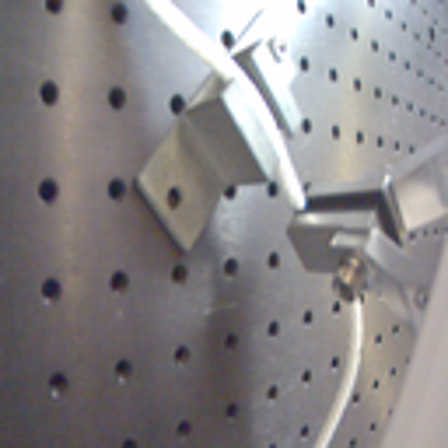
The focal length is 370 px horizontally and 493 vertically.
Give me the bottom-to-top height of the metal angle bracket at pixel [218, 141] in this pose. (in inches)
1.1 inches
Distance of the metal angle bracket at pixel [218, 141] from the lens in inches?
5.2 inches
